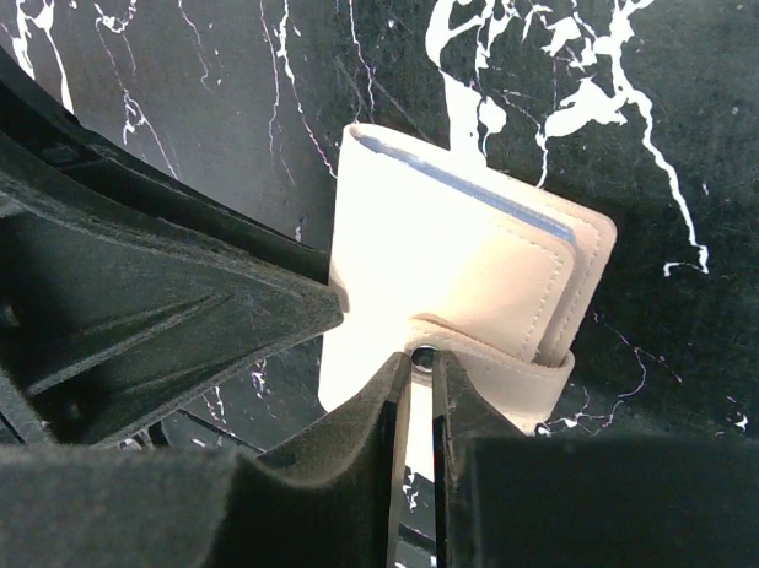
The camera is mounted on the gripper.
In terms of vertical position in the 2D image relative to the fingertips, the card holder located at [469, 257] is further up.
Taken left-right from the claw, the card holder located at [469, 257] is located 14 millimeters right.
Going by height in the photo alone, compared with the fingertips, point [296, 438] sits lower.
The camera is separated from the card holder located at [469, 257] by 139 millimeters.
